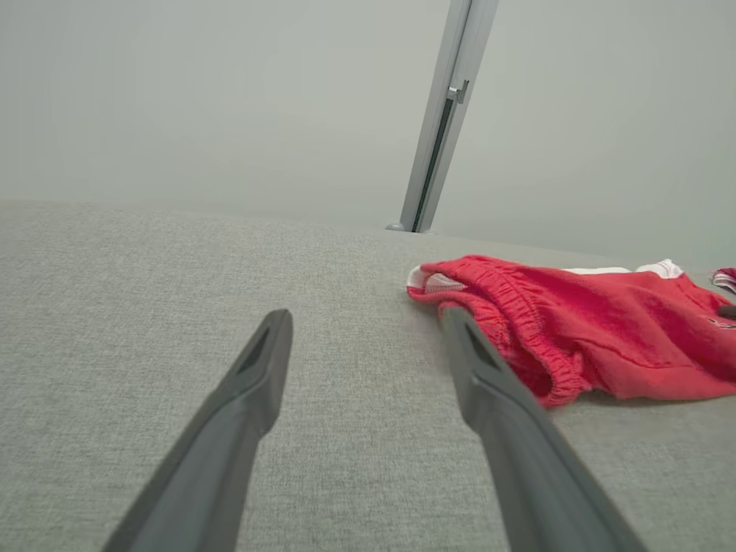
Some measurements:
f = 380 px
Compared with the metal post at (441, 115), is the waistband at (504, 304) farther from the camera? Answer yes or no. no
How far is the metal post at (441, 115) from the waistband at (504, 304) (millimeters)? around 519 mm
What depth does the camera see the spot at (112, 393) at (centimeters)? around 18.1 cm
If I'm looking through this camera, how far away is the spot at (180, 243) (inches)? around 12.5 in
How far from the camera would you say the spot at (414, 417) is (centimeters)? around 19.5 cm
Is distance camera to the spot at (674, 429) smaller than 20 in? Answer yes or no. yes
